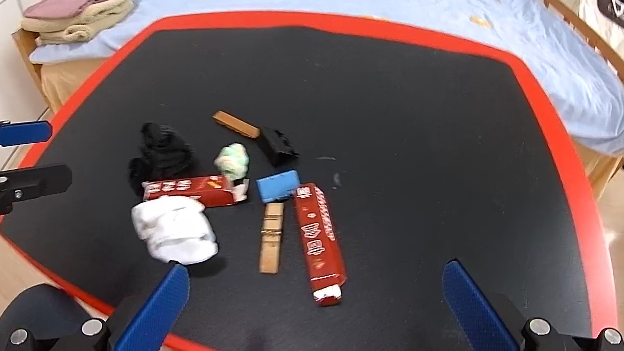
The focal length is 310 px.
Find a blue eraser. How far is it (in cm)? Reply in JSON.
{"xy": [278, 184], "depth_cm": 24.4}
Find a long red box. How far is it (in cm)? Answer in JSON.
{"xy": [318, 240], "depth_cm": 21.1}
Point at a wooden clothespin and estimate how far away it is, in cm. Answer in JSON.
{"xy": [270, 237], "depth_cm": 21.9}
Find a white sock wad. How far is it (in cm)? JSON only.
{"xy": [175, 228], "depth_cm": 19.4}
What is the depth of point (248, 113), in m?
0.314
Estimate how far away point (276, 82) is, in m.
0.348
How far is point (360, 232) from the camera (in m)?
0.229
